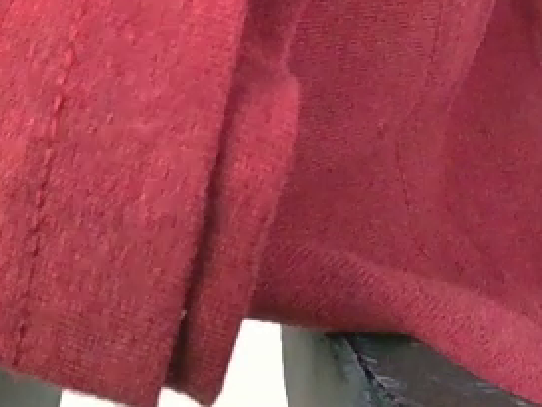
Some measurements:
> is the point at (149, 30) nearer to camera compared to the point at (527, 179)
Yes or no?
yes
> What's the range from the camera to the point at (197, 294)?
8 centimetres
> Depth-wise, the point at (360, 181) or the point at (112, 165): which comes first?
the point at (112, 165)
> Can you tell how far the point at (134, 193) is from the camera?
7 centimetres
